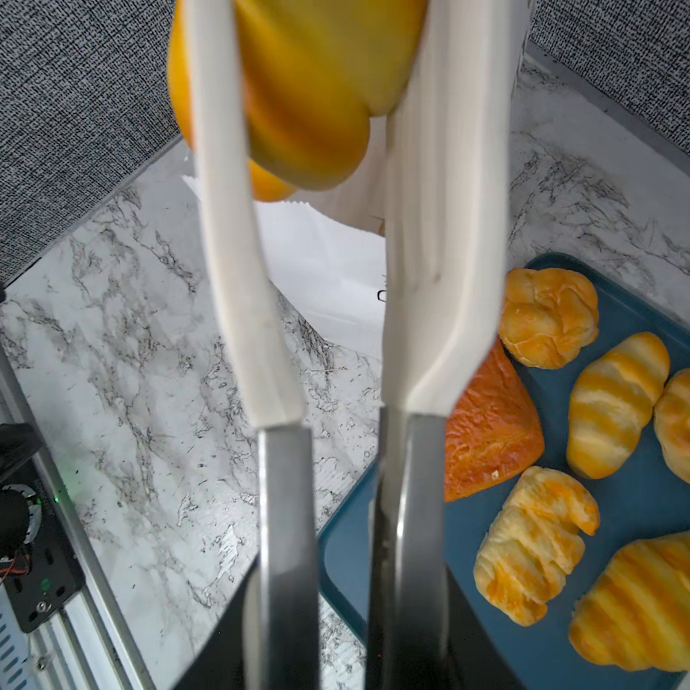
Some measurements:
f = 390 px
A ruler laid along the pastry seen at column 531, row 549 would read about 10.9 centimetres.
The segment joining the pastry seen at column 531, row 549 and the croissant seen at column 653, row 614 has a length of 8.6 centimetres.
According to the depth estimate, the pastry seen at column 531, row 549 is 29.5 centimetres from the camera.
